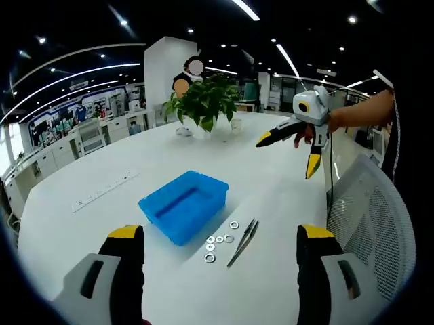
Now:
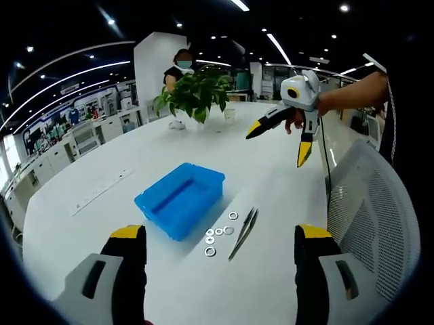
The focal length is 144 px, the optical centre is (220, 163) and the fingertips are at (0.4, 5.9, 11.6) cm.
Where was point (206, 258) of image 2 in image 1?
[205, 264]
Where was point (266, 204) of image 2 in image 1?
[268, 215]
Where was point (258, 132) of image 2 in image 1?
[266, 142]
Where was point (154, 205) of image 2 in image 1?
[158, 209]
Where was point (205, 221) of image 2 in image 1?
[207, 228]
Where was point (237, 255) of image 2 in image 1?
[236, 262]
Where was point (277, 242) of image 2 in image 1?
[275, 251]
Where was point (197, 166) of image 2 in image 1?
[202, 175]
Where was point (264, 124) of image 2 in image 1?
[274, 135]
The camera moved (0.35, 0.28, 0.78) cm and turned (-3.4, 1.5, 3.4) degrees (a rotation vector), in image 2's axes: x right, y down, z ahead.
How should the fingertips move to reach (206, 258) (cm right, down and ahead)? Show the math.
Same point in image 1: (205, 264)
Lens distortion: too large to triangulate
Depth by eye ≈ 19.7 cm
Right of the camera ≈ -2.2 cm
Down from the camera ≈ 15.7 cm
Offset = (right, down, depth) - fingertips = (-2.2, 15.7, 19.7) - (0.4, 5.9, 11.6) = (-2.6, 9.8, 8.1) cm
Is that point where the fingertips would close? no
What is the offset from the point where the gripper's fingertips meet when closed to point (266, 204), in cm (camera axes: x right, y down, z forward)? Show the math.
Same point in image 1: (268, 215)
Lens distortion: small
With the camera's turn undone = (268, 215) rotated by (3.4, -1.5, -3.4) degrees = (266, 202)
Parallax in y = 202 - 204 = -2 px, too small to triangulate
Depth by eye ≈ 29.4 cm
Right of the camera ≈ 10.3 cm
Down from the camera ≈ 9.0 cm
Offset = (right, down, depth) - fingertips = (10.3, 9.0, 29.4) - (0.4, 5.9, 11.6) = (9.9, 3.1, 17.8) cm
Is that point where the fingertips would close? no
